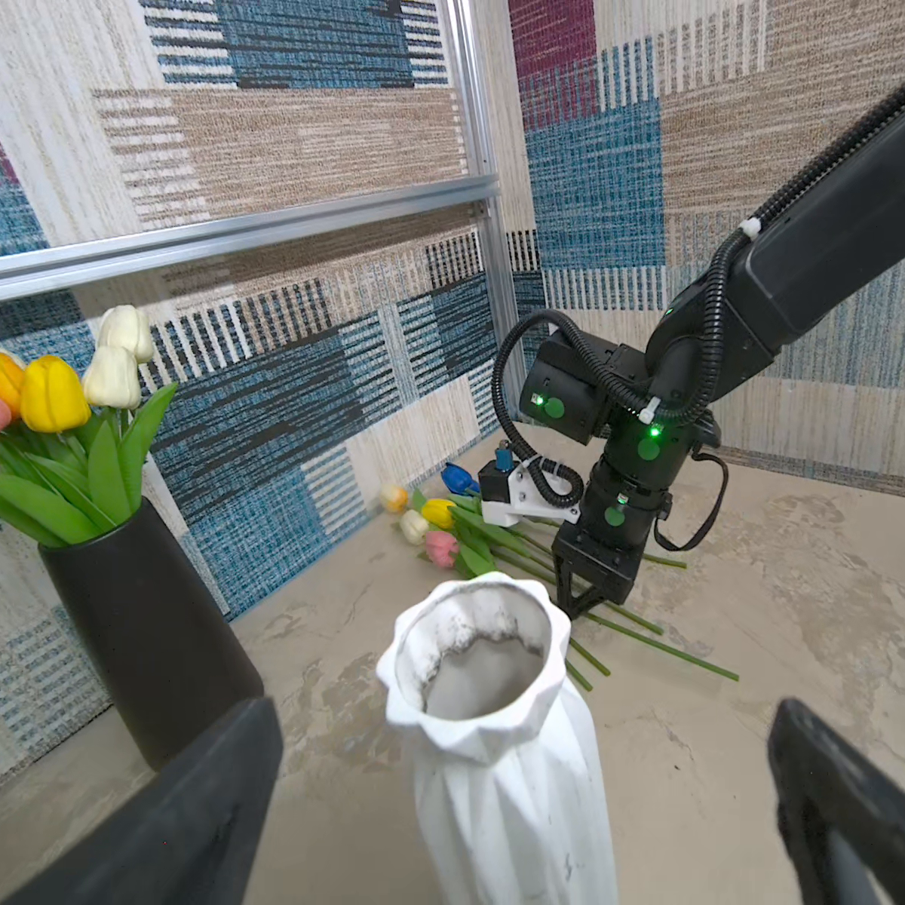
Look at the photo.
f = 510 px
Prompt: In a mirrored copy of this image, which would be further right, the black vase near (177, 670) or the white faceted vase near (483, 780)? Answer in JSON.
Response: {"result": "the black vase"}

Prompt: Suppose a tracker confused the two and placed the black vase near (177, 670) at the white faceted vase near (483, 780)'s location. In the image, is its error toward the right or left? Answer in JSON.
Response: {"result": "right"}

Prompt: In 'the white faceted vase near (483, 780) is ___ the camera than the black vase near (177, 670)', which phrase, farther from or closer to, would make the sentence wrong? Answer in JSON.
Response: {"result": "farther from"}

